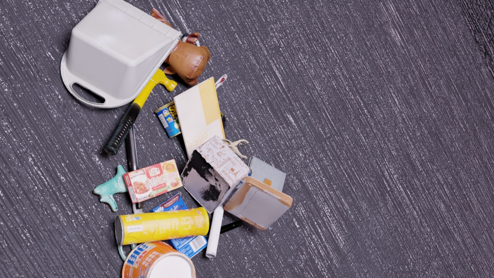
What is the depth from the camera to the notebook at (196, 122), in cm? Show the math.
Edge pixels: (213, 77), (188, 157)
Physical span parallel to the image plane ~ 22.4 cm
Span in pixels = sqrt((213 - 188)**2 + (157 - 77)**2) = 84 px
Focal length ~ 420 px
Distance from the camera = focal length * physical span / span in pixels = 420 * 22.4 / 84 = 112.0 cm
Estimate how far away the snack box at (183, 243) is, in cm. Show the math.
Edge pixels: (164, 201), (195, 255)
Physical span parallel to the image plane ~ 15.9 cm
Span in pixels = sqrt((195 - 164)**2 + (255 - 201)**2) = 62 px
Distance from the camera = focal length * physical span / span in pixels = 420 * 15.9 / 62 = 107.7 cm
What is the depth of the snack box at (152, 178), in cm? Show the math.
Edge pixels: (127, 189), (178, 173)
Physical span parallel to the image plane ~ 13.3 cm
Span in pixels = sqrt((178 - 127)**2 + (189 - 173)**2) = 53 px
Distance from the camera = focal length * physical span / span in pixels = 420 * 13.3 / 53 = 105.4 cm
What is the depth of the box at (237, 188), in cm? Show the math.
Edge pixels: (189, 158), (285, 212)
Physical span parallel to the image plane ~ 27.6 cm
Span in pixels = sqrt((285 - 189)**2 + (212 - 158)**2) = 110 px
Distance from the camera = focal length * physical span / span in pixels = 420 * 27.6 / 110 = 105.4 cm
